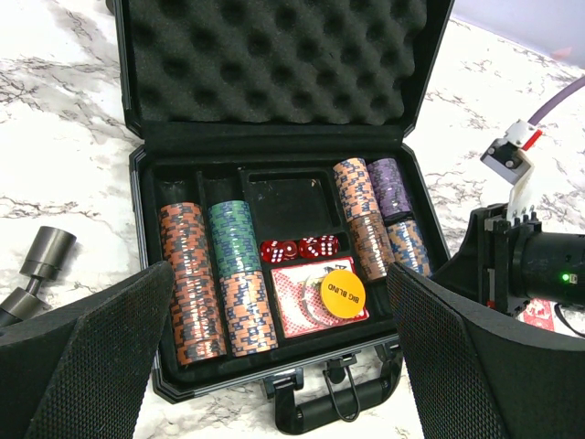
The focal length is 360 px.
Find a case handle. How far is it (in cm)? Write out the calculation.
Location: (344, 404)
Endpoints: (330, 361), (348, 420)
Apparent size = √((348 − 330)² + (420 − 361)²) = 62 px
Actual size ≈ 5.9 cm
Depth = focal length × actual size / apparent size = 360 × 5.9 / 62 = 34.3 cm
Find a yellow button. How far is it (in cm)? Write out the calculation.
Location: (342, 287)
Endpoints: (343, 270), (343, 317)
Apparent size = 317 − 270 = 47 px
Actual size ≈ 4.6 cm
Depth = focal length × actual size / apparent size = 360 × 4.6 / 47 = 35.2 cm
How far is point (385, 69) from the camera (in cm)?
40.0
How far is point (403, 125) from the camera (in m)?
0.432
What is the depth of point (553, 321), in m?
0.476
